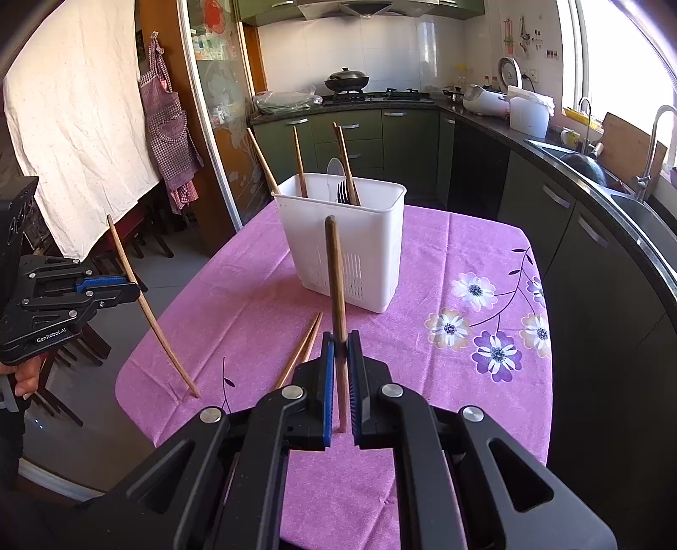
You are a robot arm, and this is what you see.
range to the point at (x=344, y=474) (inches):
7.9
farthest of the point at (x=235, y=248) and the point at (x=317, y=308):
point at (x=235, y=248)
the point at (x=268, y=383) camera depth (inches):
11.1
